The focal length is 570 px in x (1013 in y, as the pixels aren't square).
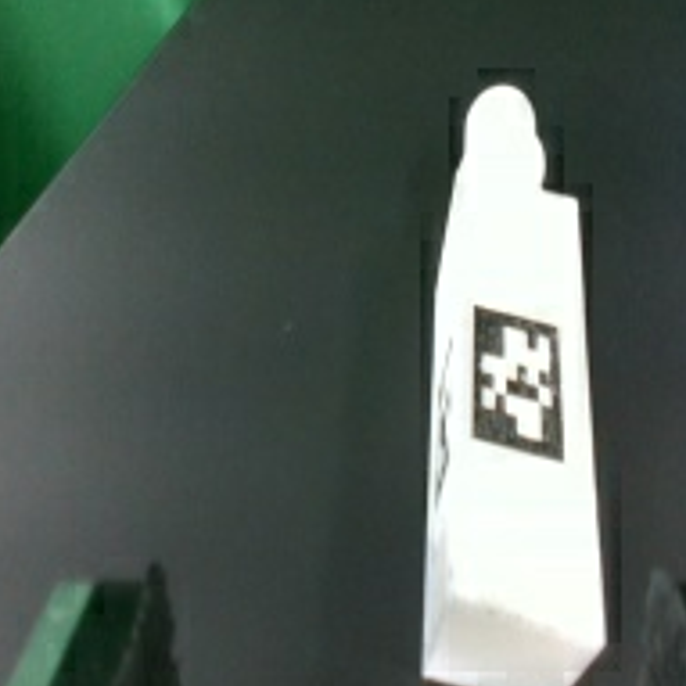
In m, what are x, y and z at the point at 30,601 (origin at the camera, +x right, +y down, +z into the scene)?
(-0.072, 0.034, 0.136)

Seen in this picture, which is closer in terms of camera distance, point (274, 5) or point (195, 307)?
point (195, 307)

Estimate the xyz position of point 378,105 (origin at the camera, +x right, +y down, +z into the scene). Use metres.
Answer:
(0.012, -0.045, 0.191)

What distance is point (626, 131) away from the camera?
193 millimetres

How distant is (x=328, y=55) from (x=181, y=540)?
4.16 inches

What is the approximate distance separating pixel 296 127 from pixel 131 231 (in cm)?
5.4

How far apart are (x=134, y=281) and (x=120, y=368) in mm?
16

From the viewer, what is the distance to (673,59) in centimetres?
20.5

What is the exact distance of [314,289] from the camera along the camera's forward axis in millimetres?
167

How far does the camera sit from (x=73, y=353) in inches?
6.16

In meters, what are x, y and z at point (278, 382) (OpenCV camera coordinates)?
(-0.018, 0.006, 0.156)

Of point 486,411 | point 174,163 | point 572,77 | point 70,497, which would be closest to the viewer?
point 486,411

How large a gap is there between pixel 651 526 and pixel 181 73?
0.531 feet

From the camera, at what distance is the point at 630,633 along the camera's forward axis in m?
0.139

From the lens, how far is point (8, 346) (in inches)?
6.14

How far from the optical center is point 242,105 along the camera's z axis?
18.8 centimetres

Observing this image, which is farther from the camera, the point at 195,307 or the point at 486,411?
the point at 195,307

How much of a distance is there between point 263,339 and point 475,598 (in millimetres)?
76

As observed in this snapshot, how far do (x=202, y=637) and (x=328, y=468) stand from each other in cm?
3.8

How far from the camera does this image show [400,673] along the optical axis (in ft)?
0.440

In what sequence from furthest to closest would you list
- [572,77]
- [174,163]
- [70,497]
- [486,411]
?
1. [572,77]
2. [174,163]
3. [70,497]
4. [486,411]

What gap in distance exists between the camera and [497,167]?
0.147 meters

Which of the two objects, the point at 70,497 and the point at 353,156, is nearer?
the point at 70,497
